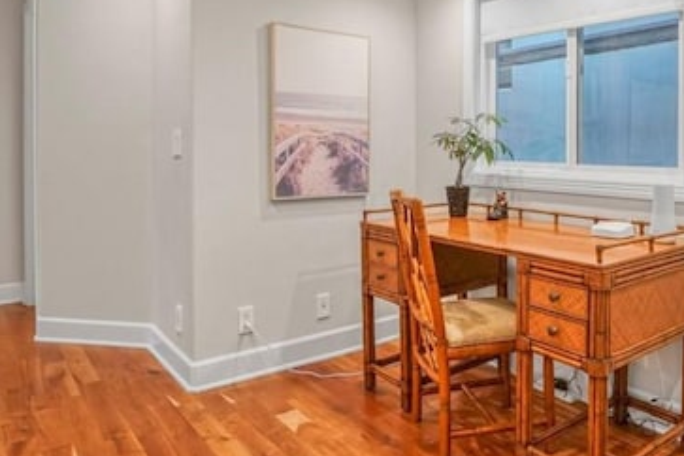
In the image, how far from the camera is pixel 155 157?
3.55m

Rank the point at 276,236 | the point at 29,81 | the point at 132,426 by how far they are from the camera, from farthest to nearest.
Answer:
the point at 29,81 > the point at 276,236 > the point at 132,426

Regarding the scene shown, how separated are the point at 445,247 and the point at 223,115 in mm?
1267

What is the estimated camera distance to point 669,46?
221 cm

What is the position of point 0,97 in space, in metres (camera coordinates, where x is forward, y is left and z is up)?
(4.50, 2.35, 0.95)

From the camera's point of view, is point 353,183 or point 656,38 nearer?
point 656,38

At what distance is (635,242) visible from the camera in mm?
1857

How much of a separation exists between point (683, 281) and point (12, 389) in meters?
3.04

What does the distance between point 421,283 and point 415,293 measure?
112 mm

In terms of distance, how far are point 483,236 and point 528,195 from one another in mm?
644

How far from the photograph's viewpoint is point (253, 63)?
3.02 metres

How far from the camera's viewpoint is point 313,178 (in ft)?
10.6

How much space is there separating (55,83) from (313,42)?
1590 mm

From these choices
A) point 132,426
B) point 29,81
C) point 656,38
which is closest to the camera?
point 656,38

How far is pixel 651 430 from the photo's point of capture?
2.35m

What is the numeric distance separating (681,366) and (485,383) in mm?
824

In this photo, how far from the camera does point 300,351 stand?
3311mm

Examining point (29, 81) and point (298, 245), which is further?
point (29, 81)

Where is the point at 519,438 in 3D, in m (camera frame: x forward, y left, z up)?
(2.10, -0.63, -0.74)

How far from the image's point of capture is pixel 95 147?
12.1 feet

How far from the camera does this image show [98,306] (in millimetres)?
3760

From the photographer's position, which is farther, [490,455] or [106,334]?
[106,334]

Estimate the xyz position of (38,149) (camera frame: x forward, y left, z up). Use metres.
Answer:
(3.71, 1.73, 0.47)
